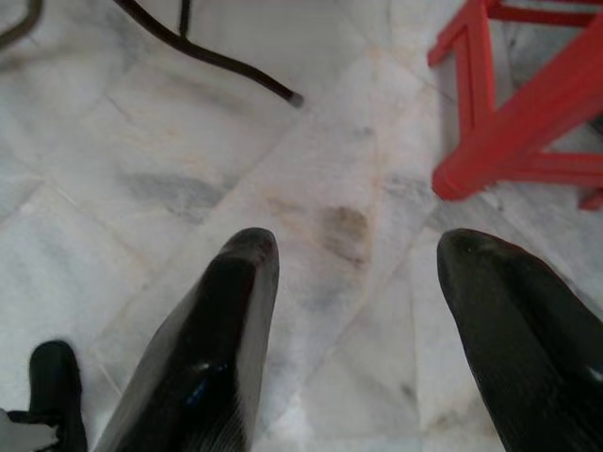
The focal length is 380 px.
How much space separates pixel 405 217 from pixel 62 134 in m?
0.68

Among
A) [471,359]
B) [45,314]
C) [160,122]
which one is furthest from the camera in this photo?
[160,122]

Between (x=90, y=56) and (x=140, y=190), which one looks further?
(x=90, y=56)

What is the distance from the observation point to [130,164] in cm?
71.6

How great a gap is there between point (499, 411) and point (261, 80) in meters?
0.71

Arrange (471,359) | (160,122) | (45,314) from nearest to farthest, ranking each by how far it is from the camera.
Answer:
1. (471,359)
2. (45,314)
3. (160,122)

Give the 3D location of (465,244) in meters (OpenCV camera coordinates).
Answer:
(0.038, 0.005, 0.089)

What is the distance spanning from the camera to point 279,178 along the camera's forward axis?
2.396ft

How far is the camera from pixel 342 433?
641mm

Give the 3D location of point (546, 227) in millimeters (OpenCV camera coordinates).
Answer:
(482, 7, 760)

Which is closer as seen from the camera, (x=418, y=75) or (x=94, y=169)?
(x=94, y=169)

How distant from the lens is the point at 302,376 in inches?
25.76

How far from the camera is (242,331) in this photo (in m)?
0.06

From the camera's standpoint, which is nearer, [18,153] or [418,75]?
[18,153]

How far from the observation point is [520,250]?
0.255ft

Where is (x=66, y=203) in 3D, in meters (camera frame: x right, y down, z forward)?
(-0.430, -0.036, 0.689)

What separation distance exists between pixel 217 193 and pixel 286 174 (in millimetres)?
136

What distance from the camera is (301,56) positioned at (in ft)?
2.67

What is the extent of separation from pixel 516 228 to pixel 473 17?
1.308 feet

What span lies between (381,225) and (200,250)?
0.34 m

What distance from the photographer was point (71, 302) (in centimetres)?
64.5

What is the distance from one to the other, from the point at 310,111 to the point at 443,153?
0.28 metres

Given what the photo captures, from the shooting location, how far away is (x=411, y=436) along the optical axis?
64.9cm
